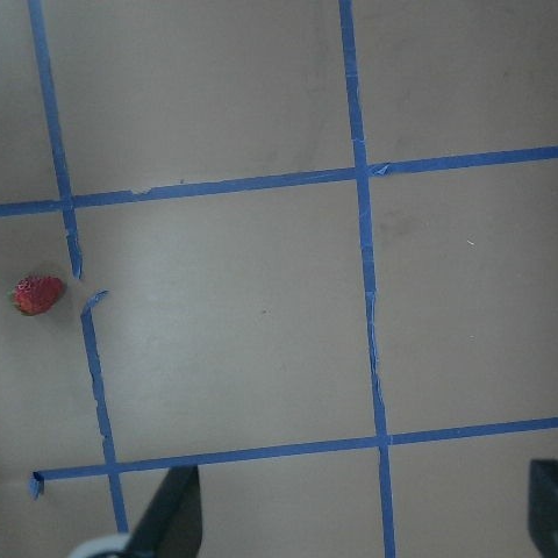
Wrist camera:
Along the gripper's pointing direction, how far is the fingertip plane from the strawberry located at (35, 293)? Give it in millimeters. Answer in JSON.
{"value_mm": 274}

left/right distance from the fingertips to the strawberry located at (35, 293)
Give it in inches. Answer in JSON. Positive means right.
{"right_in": -9.6}

